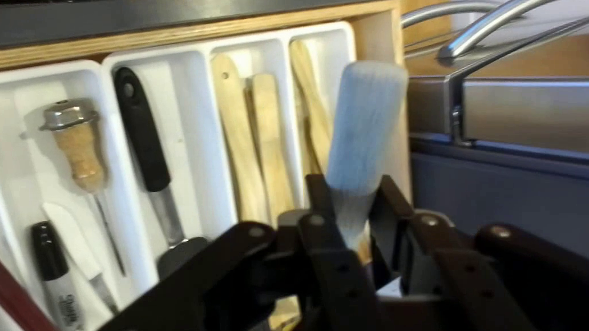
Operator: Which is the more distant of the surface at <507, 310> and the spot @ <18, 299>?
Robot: the spot @ <18, 299>
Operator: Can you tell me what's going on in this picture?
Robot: A dark gripper holds a pale, rounded object above an open drawer where utensils and tools are sorted into white compartments.
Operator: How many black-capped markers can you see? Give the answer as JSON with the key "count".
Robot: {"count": 1}
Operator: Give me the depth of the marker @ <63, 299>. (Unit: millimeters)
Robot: about 363 mm
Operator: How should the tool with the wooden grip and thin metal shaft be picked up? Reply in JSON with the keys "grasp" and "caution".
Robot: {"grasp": "close the fingers around the wooden grip", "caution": "keep clear of the thin metal shaft, as its tip may be sharp"}
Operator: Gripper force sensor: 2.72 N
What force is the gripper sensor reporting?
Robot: 2.72 N
